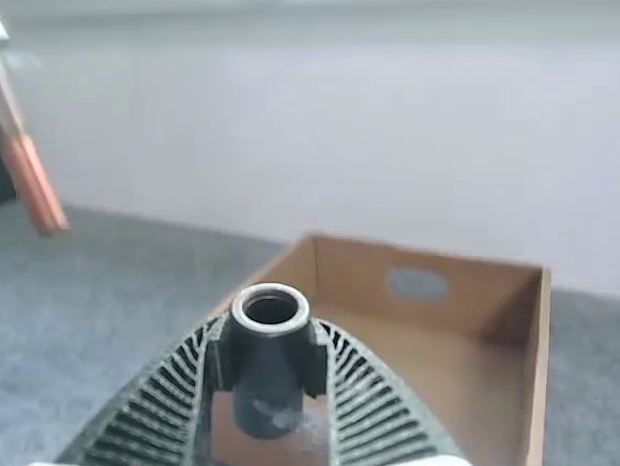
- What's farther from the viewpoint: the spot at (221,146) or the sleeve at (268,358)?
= spot at (221,146)
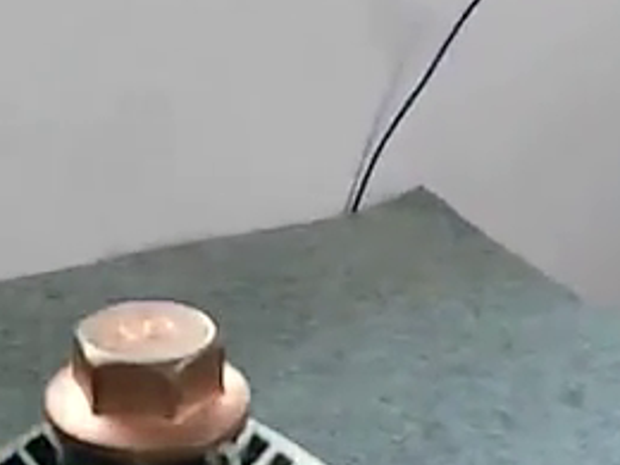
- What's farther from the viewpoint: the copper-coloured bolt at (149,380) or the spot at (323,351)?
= spot at (323,351)
